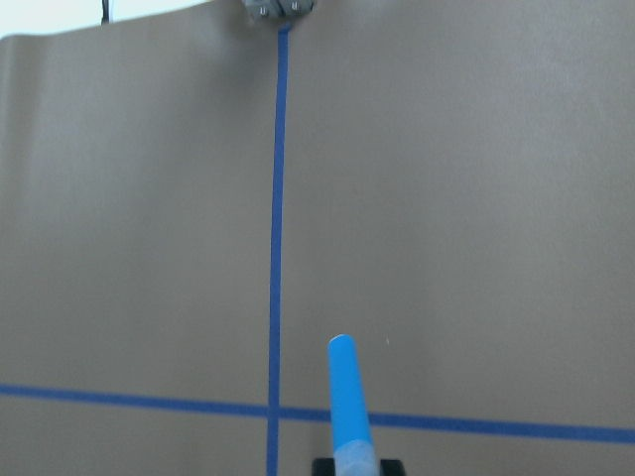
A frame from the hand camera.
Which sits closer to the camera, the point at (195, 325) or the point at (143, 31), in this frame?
The point at (195, 325)
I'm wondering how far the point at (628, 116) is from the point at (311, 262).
Approx. 281 mm
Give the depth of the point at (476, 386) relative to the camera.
Approx. 351 mm
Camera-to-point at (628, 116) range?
Approx. 359 mm
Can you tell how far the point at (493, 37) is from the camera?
Approx. 400 mm
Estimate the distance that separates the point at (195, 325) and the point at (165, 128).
Approx. 208 mm
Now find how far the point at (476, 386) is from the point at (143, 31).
Approx. 493 mm
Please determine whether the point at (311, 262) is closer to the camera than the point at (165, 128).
Yes
